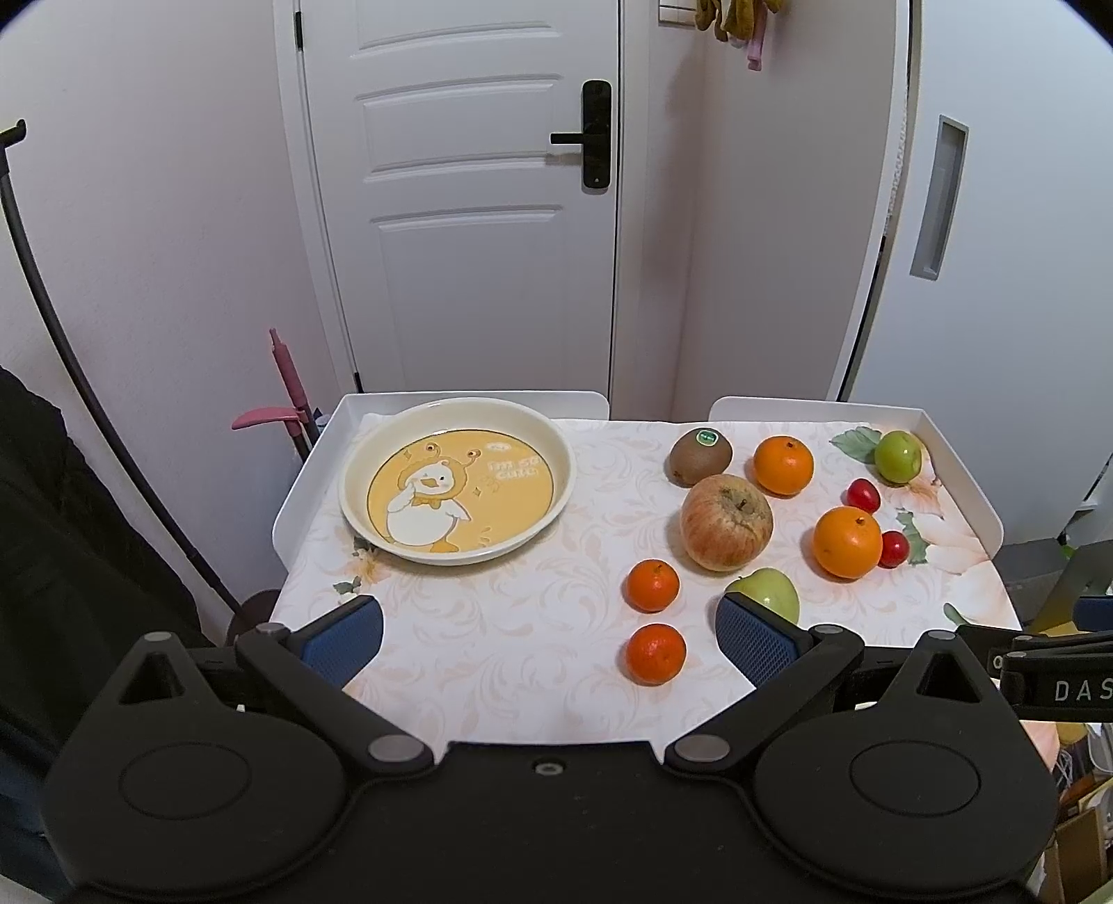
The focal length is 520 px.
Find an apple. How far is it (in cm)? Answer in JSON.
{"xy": [724, 513], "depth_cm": 34.6}
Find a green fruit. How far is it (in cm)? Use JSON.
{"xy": [898, 456], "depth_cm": 42.8}
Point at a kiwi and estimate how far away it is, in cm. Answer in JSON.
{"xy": [701, 453], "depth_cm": 43.6}
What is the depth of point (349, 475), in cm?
41.4
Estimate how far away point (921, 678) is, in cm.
6.9
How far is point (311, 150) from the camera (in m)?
0.983
